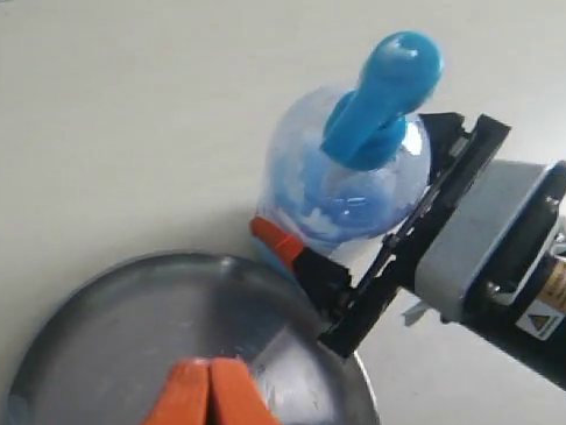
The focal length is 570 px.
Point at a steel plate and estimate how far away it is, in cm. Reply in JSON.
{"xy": [94, 369], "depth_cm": 39.4}
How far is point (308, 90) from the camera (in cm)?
54.1
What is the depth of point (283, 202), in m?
0.32
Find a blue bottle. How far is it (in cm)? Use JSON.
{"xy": [347, 156], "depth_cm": 26.7}
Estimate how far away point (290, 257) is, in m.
0.34
